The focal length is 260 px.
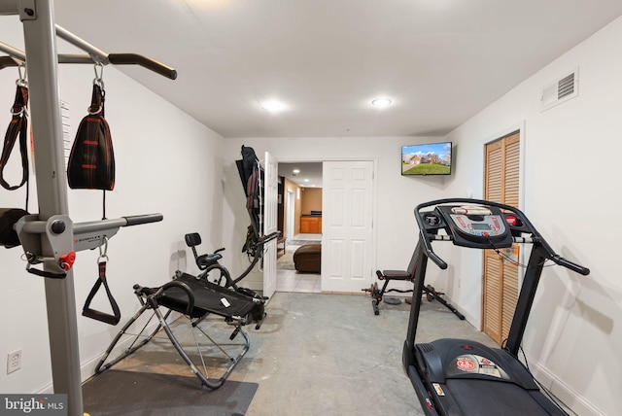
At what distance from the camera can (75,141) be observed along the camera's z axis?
3.29ft

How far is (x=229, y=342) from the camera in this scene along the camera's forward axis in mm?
2553

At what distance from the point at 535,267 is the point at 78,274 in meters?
3.12

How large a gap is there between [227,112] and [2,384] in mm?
2770

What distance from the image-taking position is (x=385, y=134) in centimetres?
391

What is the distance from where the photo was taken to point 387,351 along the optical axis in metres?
2.43

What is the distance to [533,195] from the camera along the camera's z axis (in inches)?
83.0

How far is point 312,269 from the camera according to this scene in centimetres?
523

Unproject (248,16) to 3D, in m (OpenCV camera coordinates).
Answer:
(-0.37, -1.12, 1.51)

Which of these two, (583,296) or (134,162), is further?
(134,162)

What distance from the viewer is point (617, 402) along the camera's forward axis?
146cm

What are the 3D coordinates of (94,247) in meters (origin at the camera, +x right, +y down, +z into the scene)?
(-0.70, 0.13, 0.84)

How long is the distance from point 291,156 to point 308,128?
1.98 ft

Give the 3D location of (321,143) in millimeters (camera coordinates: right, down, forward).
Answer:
(161, -1020, 4102)

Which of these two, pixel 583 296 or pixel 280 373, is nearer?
pixel 583 296

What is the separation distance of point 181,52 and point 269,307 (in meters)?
2.95

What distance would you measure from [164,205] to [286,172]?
17.2 ft

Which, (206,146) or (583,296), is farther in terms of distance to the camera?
(206,146)

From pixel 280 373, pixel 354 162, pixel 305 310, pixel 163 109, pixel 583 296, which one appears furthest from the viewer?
pixel 354 162

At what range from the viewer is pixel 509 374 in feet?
5.21

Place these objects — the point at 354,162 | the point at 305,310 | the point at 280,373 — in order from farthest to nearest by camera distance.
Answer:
1. the point at 354,162
2. the point at 305,310
3. the point at 280,373

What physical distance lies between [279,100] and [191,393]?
2.65 meters

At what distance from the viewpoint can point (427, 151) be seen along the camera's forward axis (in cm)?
366
